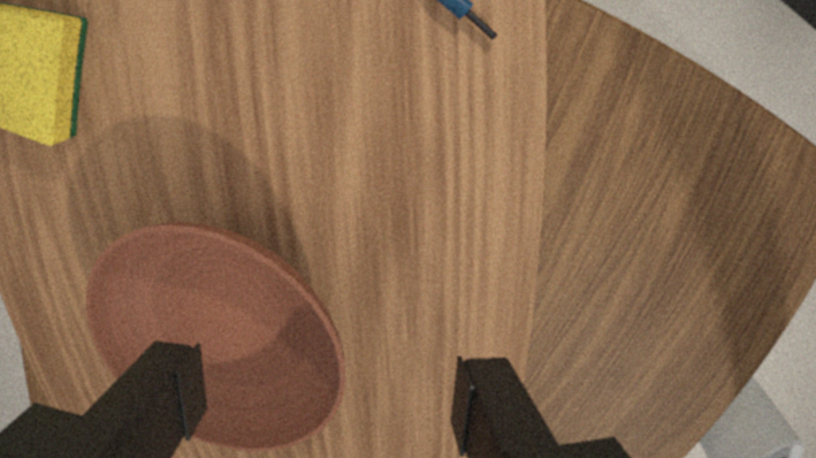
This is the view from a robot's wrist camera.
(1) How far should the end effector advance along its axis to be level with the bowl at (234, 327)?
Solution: 15.0 centimeters
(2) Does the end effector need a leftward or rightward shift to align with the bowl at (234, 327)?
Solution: left
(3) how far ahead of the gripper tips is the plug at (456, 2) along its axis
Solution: 9.3 centimeters
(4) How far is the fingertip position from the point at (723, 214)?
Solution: 25.1 centimeters
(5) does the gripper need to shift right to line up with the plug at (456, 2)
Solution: yep
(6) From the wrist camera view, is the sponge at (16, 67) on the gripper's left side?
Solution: yep
